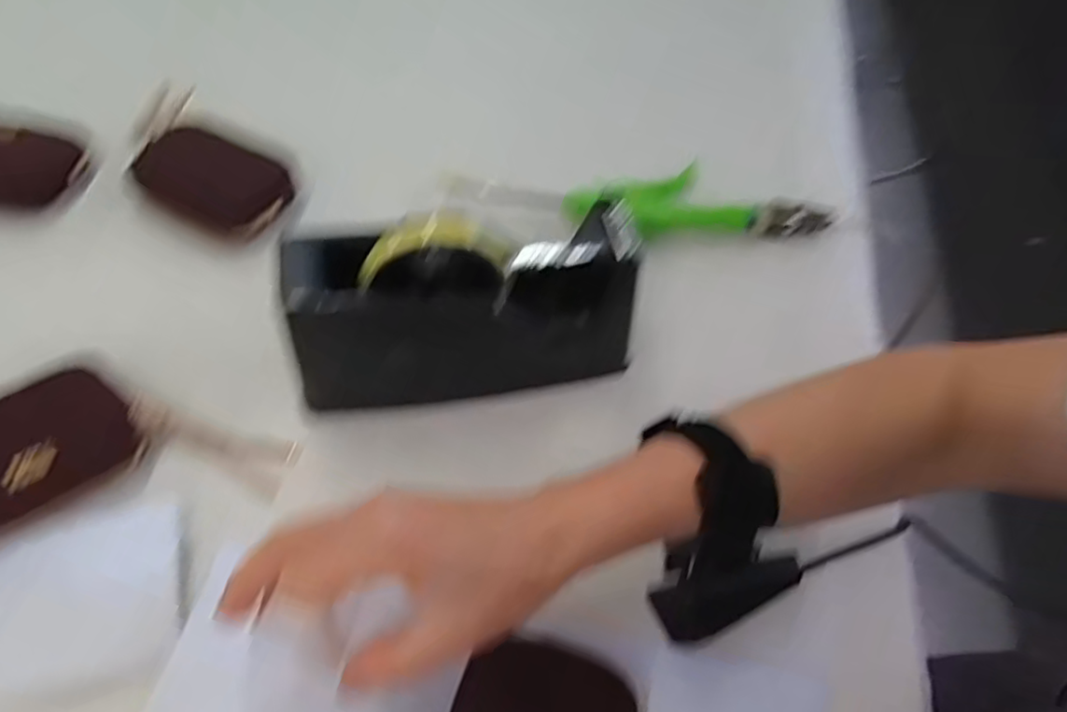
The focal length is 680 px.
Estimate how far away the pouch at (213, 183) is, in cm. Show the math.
Edges: (142, 146), (282, 216)
Actual size ~ 11.2 cm
Size in pixels = sqrt((282 - 142)**2 + (216 - 146)**2) = 157 px
Distance from the camera = focal length * actual size / size in pixels = 680 * 11.2 / 157 = 48.5 cm
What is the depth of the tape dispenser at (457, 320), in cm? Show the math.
Edges: (283, 320), (638, 282)
Actual size ~ 20.2 cm
Size in pixels = sqrt((638 - 283)**2 + (320 - 282)**2) = 357 px
Distance from the camera = focal length * actual size / size in pixels = 680 * 20.2 / 357 = 38.5 cm
